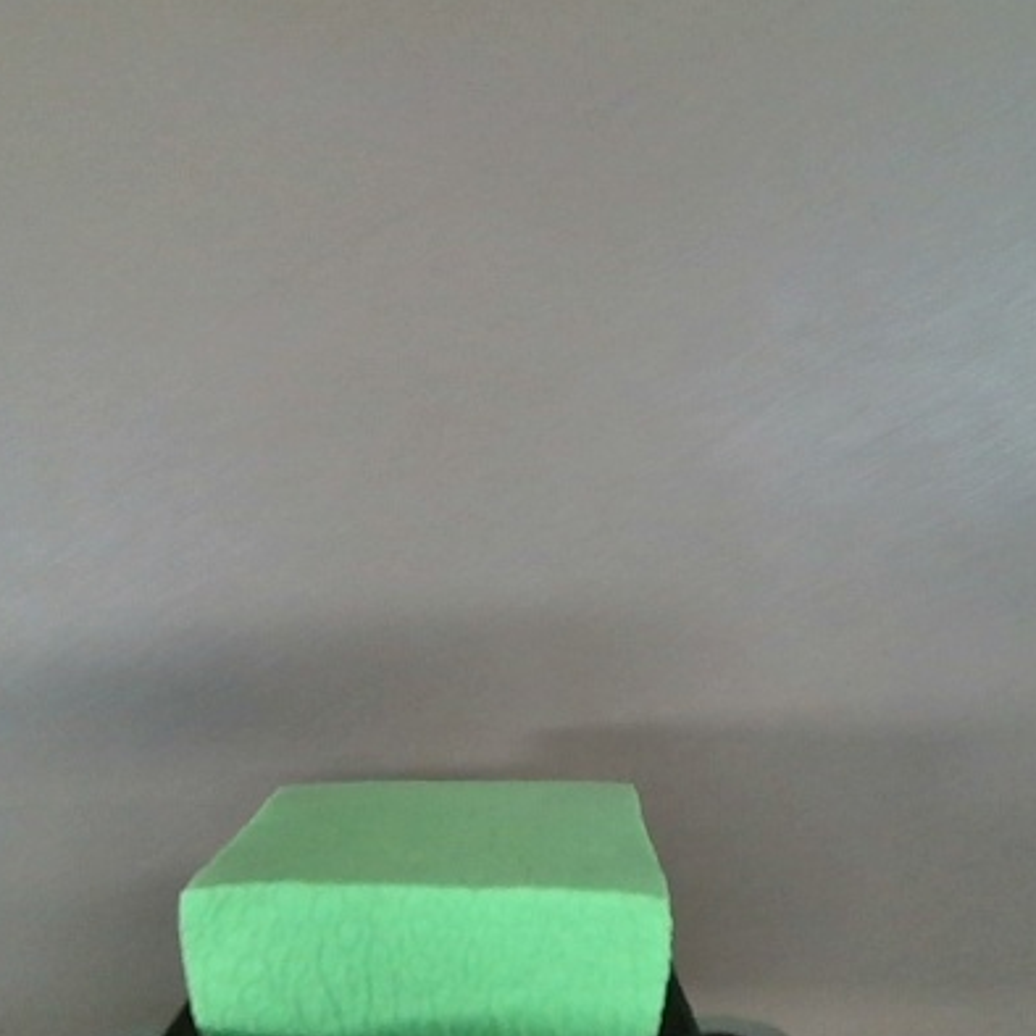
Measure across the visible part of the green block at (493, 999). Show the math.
Actual size ≈ 5.6 cm
Edges: (190, 999), (661, 999)
Size in the image = 661 − 190 = 471 px
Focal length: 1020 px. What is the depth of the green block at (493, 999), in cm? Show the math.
Distance from the camera = focal length × actual size / size in the image = 1020 × 5.6 / 471 = 12.1 cm
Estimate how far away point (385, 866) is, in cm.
12.5
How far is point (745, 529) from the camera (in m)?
0.23
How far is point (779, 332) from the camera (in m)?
0.22
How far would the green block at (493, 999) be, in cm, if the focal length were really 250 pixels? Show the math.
Distance from the camera = focal length × actual size / size in the image = 250 × 5.6 / 471 = 3.0 cm
